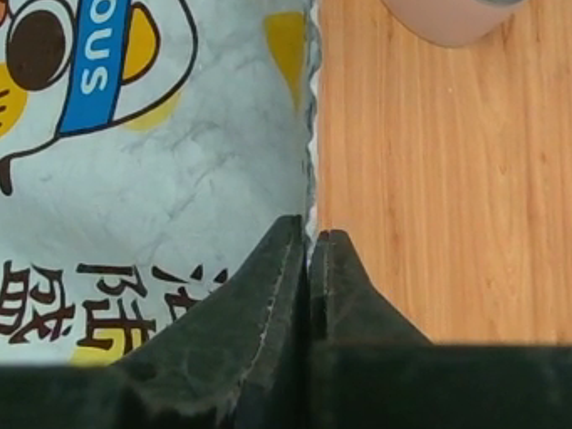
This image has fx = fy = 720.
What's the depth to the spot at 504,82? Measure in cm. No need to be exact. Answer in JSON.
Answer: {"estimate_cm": 57}
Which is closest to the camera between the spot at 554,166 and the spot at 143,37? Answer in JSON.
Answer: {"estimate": "spot at 143,37"}
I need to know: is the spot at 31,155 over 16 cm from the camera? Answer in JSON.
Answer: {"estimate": true}
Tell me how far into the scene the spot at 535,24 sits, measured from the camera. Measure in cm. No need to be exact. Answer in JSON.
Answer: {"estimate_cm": 60}
